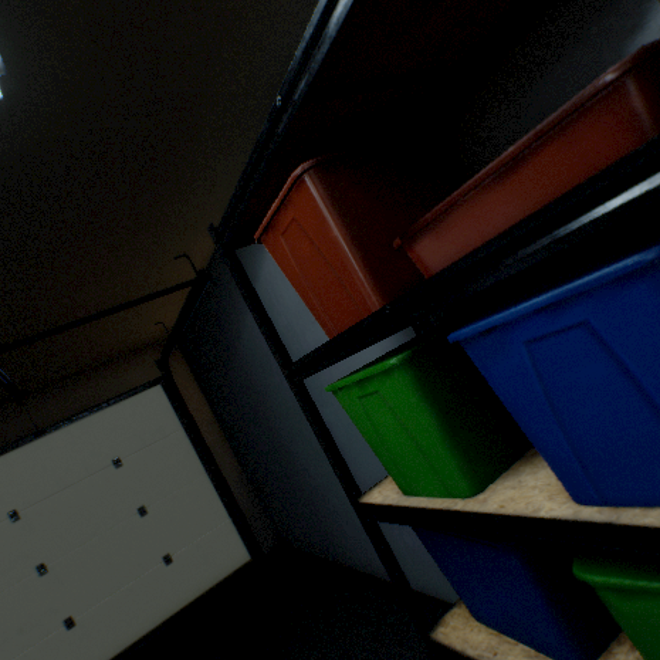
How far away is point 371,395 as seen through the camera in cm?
111

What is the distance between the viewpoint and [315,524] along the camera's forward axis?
3.56m

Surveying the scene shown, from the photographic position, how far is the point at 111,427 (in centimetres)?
424

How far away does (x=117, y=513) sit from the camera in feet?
13.3

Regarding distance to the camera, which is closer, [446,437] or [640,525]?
[640,525]

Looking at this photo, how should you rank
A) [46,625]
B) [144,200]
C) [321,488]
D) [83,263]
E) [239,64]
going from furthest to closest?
[46,625], [321,488], [83,263], [144,200], [239,64]

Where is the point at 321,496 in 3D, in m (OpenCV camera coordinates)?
(-0.07, 1.22, 3.23)

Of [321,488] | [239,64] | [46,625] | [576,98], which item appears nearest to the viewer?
[576,98]

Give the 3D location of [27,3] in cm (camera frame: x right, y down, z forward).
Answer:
(-67, -72, 104)

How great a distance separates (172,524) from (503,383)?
14.1 feet

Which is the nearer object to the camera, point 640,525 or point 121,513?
point 640,525

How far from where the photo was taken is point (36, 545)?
12.1 ft

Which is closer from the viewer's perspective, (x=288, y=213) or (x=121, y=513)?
(x=288, y=213)

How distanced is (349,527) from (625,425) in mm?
2695

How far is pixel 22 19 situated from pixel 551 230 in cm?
123

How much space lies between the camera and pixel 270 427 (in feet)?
11.6

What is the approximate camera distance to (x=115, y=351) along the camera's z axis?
4.16 m

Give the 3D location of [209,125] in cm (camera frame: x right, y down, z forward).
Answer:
(-47, -77, 179)

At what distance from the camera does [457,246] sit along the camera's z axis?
2.71 feet

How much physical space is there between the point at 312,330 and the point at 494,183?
5.72 feet

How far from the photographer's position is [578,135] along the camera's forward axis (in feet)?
2.06

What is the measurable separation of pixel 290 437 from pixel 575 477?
267 cm

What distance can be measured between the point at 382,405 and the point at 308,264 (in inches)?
15.9
